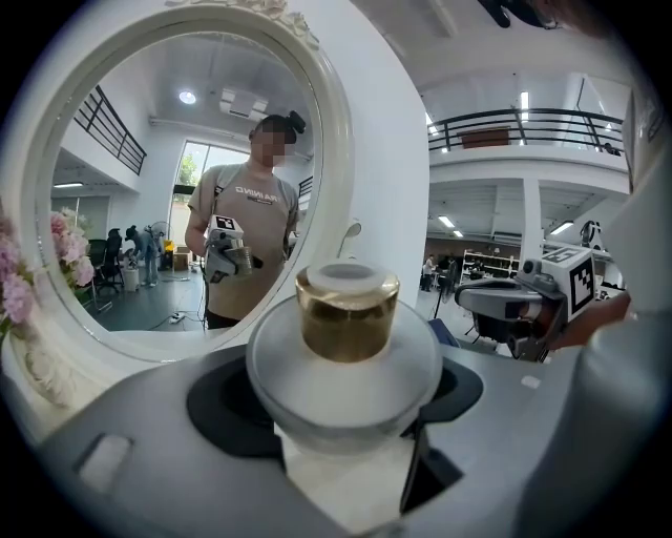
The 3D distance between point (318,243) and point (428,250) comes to 208.4 inches.
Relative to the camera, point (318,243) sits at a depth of 8.9 inches.
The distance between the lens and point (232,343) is 7.2 inches.
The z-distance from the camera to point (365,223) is 14.1 inches.
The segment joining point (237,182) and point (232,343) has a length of 22.3 inches.
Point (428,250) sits 181.6 inches from the camera.
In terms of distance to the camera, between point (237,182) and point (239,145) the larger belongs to point (239,145).
